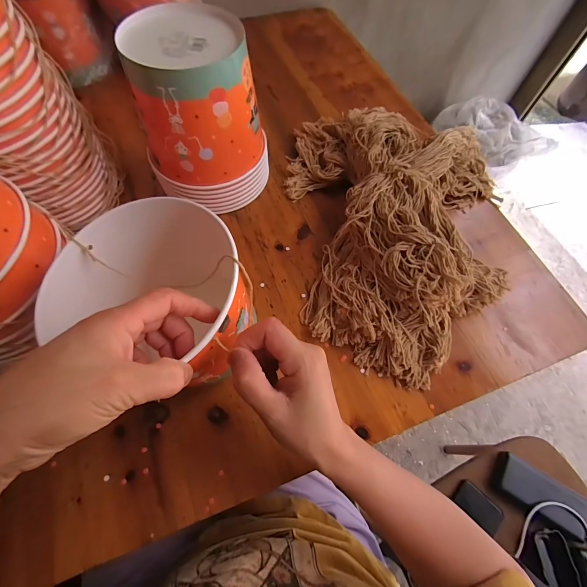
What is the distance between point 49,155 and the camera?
0.35m

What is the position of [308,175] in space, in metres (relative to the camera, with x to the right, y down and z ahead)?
(0.024, -0.181, 0.475)

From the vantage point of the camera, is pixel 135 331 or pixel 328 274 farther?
pixel 328 274

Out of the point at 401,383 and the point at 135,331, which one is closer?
the point at 135,331

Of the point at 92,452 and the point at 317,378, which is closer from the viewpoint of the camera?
the point at 317,378

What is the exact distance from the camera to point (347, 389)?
1.156 ft

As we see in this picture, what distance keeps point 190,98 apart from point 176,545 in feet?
1.77

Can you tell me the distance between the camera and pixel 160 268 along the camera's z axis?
0.31m

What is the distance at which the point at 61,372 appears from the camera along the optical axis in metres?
0.15

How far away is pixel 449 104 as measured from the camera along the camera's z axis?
1.11m

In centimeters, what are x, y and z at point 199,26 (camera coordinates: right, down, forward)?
(-10.2, -29.2, 33.8)

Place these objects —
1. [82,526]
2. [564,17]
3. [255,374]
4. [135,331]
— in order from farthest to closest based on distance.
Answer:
1. [564,17]
2. [82,526]
3. [255,374]
4. [135,331]

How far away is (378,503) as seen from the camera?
0.25 metres

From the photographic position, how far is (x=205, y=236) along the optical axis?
30.7 centimetres

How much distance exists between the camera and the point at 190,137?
1.143 feet

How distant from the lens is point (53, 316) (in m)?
0.26

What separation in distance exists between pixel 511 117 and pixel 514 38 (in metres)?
0.26

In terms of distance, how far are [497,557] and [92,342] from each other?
14.46 inches

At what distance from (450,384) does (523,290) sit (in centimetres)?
17.3

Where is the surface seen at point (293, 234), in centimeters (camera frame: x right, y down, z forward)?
(0.0, -8.4, 44.1)

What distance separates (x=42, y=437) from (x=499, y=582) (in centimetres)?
34.5

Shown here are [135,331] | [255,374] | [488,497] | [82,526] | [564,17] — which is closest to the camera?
[135,331]

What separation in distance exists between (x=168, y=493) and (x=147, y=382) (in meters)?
0.20
